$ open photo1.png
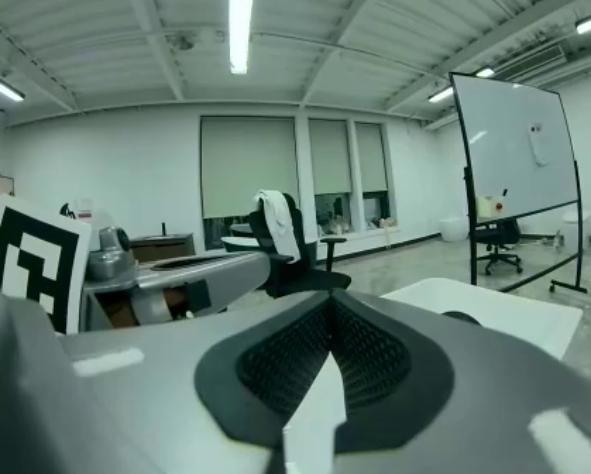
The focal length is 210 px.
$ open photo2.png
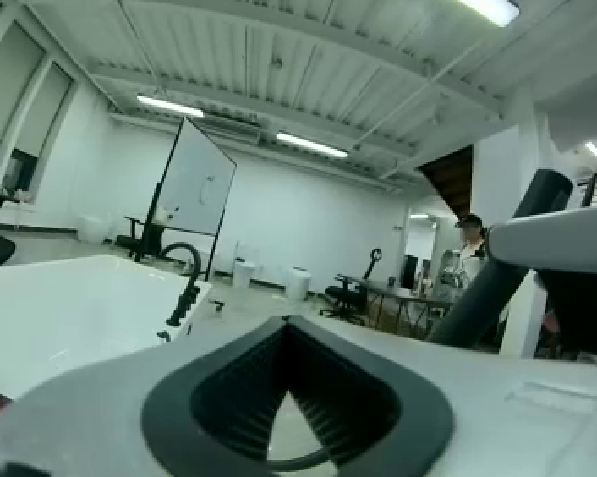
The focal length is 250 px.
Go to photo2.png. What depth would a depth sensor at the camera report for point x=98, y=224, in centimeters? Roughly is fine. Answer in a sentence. Looking through the camera, point x=98, y=224 is about 382 cm away.
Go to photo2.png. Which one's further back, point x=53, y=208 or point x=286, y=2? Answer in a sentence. Depth comparison of point x=53, y=208 and point x=286, y=2: the farther is point x=53, y=208.
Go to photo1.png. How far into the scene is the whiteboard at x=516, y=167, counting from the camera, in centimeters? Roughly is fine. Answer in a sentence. The camera is separated from the whiteboard at x=516, y=167 by 80 cm.
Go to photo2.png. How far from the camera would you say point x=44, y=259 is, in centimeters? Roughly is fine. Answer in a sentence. The range from the camera to point x=44, y=259 is 228 cm.
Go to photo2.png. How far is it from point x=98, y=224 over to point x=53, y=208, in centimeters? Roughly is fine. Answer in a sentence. The segment joining point x=98, y=224 and point x=53, y=208 has a length of 85 cm.
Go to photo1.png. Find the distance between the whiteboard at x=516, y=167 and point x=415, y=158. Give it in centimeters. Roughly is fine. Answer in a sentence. The whiteboard at x=516, y=167 and point x=415, y=158 are 348 cm apart.
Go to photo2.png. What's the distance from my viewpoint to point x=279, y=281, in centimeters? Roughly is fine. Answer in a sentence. Point x=279, y=281 sits 505 cm from the camera.
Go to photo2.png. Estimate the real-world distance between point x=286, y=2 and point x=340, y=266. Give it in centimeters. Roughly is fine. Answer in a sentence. In the real scene, point x=286, y=2 and point x=340, y=266 are separated by 455 cm, point to point.
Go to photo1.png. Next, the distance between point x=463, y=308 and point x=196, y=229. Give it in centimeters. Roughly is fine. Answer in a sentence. The Euclidean distance from point x=463, y=308 to point x=196, y=229 measures 334 cm.
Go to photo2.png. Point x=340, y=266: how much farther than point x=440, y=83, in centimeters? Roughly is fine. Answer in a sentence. Point x=340, y=266 sits deeper in the scene than point x=440, y=83, by 326 cm.
